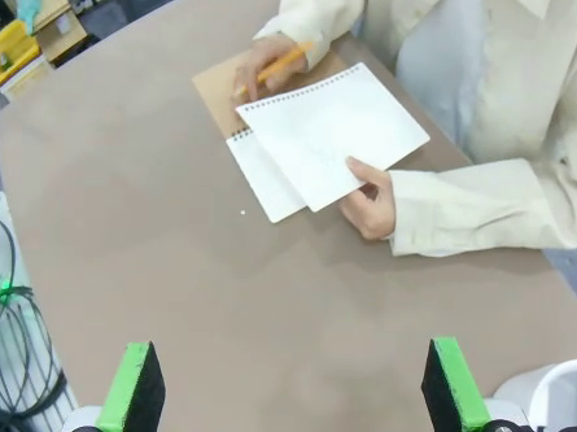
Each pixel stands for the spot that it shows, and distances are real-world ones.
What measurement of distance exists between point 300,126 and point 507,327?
36.5 centimetres

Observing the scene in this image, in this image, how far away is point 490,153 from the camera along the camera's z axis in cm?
59.9

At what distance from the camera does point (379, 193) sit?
0.526 m

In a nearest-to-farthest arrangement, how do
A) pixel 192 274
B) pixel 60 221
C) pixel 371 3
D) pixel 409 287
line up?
1. pixel 409 287
2. pixel 192 274
3. pixel 60 221
4. pixel 371 3

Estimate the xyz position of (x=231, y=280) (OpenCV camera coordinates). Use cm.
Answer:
(-6.9, 7.7, 55.9)

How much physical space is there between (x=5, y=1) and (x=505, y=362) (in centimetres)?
229.7

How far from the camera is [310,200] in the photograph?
1.816 ft

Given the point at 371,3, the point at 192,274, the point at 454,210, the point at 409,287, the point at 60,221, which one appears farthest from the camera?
the point at 371,3

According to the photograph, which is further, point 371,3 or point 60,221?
point 371,3

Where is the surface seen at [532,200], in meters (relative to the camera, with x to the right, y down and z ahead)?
(0.274, -0.020, 0.483)

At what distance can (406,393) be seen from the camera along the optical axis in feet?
1.586

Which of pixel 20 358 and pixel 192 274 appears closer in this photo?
pixel 192 274

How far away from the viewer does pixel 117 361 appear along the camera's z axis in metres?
0.535

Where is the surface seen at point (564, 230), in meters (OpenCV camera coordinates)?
(0.322, 0.014, 0.485)

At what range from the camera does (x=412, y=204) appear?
0.497 metres

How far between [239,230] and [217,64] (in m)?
0.279

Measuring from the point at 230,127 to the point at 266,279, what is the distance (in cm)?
22.4

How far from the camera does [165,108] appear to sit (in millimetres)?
674

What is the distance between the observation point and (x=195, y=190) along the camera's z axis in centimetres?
61.2

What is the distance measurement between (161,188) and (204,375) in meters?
0.252

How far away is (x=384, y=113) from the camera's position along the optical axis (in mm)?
626

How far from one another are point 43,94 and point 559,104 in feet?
2.583
